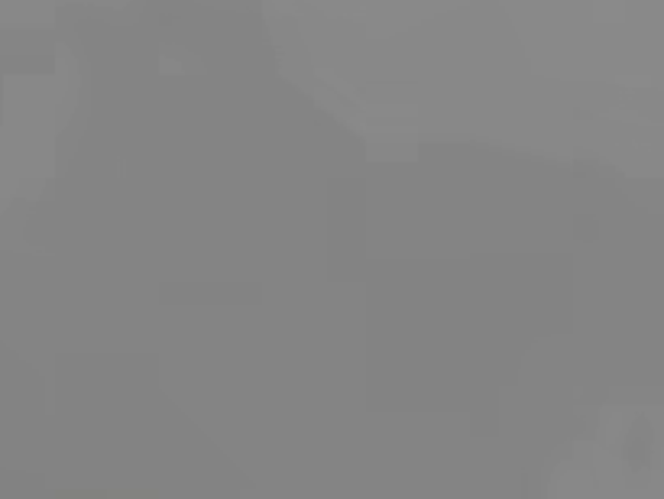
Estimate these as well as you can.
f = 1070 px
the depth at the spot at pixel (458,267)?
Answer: The estimated depth of the spot at pixel (458,267) from the camera is 26.4 inches.
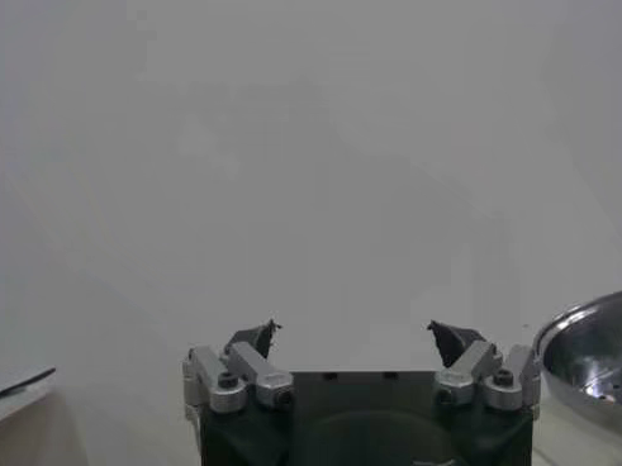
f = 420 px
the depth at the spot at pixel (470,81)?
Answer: The estimated depth of the spot at pixel (470,81) from the camera is 24.4 inches.
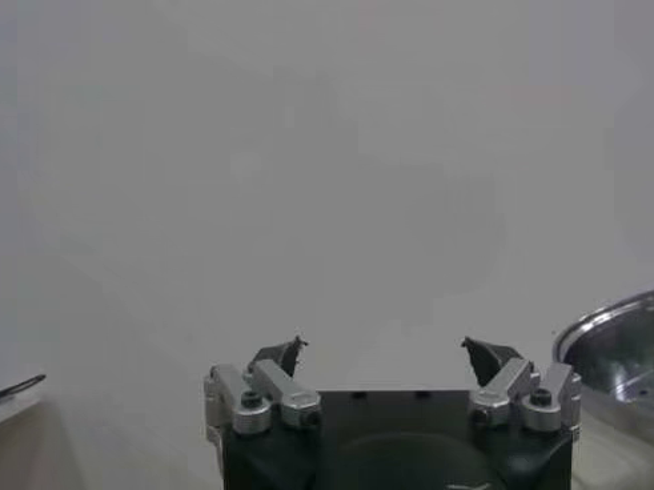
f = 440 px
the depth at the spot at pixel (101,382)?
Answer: The estimated depth of the spot at pixel (101,382) from the camera is 27.3 inches.
